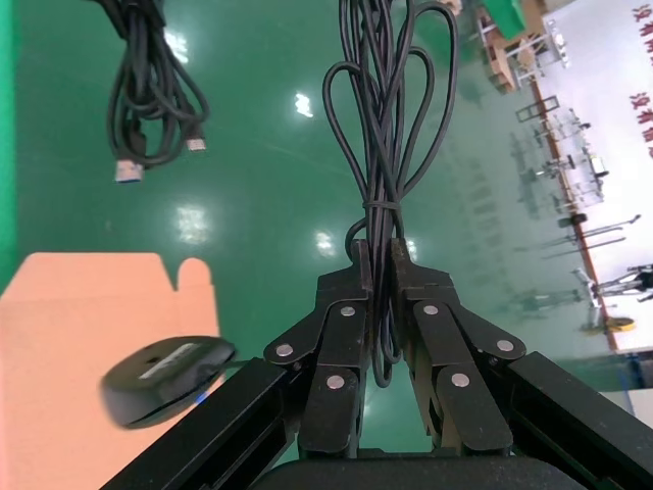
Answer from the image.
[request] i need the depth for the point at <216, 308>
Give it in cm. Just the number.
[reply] 62.0
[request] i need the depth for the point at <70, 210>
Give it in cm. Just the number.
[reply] 53.5
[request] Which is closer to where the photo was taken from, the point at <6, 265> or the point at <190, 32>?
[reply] point at <6, 265>
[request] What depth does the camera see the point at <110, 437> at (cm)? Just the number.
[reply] 44.6
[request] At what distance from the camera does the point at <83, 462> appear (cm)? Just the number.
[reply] 42.6
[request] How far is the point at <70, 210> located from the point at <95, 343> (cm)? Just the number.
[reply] 17.4
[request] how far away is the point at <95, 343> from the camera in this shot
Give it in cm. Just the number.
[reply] 45.4
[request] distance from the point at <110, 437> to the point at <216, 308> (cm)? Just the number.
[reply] 21.1
